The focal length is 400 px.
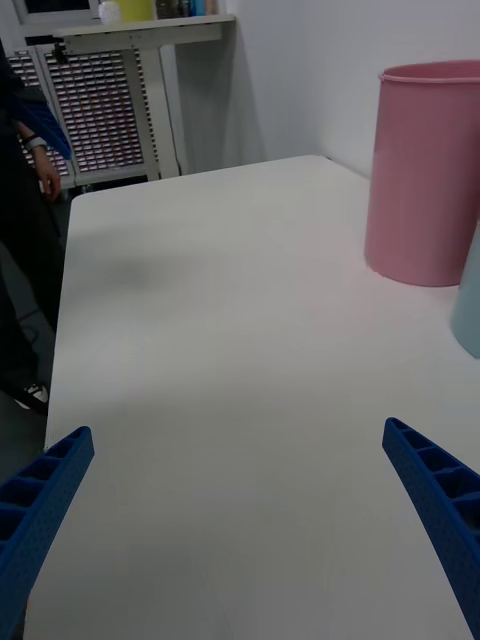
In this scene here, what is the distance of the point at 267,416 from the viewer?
1.115ft

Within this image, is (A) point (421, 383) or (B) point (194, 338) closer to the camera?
(A) point (421, 383)

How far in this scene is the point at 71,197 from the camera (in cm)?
332.2

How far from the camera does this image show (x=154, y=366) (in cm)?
40.3

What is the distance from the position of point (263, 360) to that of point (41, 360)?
1579 mm

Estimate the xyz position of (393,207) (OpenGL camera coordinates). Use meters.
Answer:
(0.180, 0.132, -0.447)

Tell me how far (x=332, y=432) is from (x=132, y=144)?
3523 millimetres

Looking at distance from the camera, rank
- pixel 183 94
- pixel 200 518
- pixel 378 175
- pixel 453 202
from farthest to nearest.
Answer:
pixel 183 94 → pixel 378 175 → pixel 453 202 → pixel 200 518

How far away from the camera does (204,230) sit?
66.7 centimetres

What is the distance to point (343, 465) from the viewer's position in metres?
0.30

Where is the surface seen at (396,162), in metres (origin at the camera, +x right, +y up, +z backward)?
(0.173, 0.173, -0.420)

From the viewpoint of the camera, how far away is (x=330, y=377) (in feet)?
1.22

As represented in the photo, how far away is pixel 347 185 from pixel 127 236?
44.4cm

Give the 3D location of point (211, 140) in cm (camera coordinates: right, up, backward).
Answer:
(-13.1, 97.7, -209.4)

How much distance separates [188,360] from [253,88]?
4.117 ft

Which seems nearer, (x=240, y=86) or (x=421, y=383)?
(x=421, y=383)

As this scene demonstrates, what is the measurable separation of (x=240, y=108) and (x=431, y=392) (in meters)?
1.48

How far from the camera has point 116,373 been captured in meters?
0.40

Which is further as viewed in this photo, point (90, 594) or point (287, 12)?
point (287, 12)

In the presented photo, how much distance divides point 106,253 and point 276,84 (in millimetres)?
865

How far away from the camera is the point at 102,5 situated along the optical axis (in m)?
1.35

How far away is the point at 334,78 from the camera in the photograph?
0.86 meters

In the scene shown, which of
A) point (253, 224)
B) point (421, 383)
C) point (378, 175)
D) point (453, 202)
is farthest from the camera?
point (253, 224)
